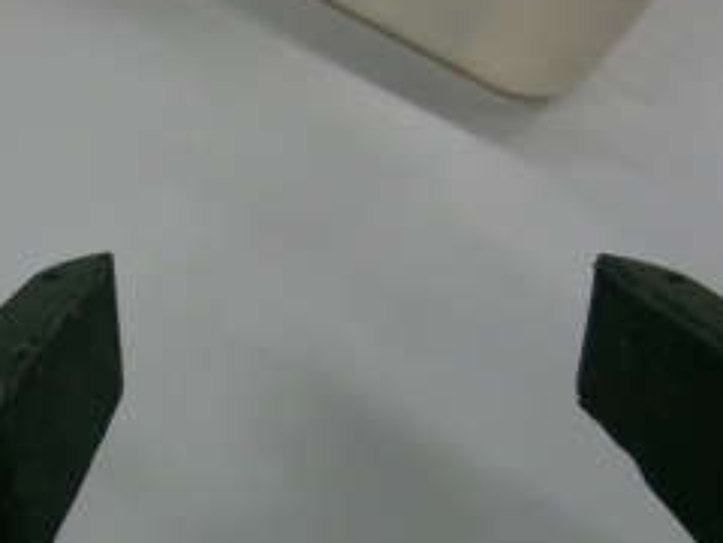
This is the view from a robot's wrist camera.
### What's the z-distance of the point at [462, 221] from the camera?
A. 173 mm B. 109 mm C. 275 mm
A.

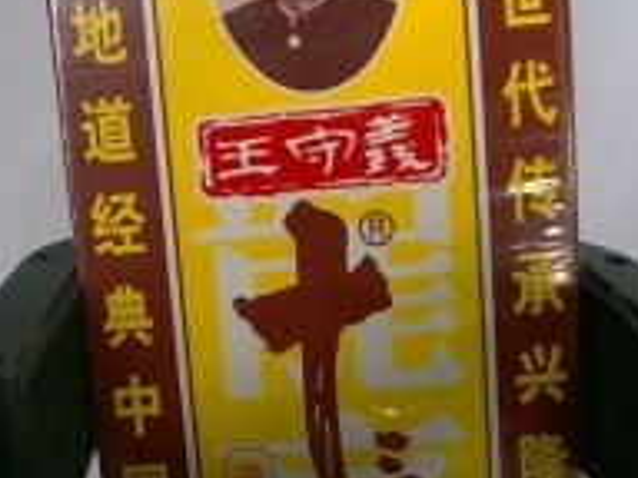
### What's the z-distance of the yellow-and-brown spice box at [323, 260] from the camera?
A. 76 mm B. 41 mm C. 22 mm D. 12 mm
A.

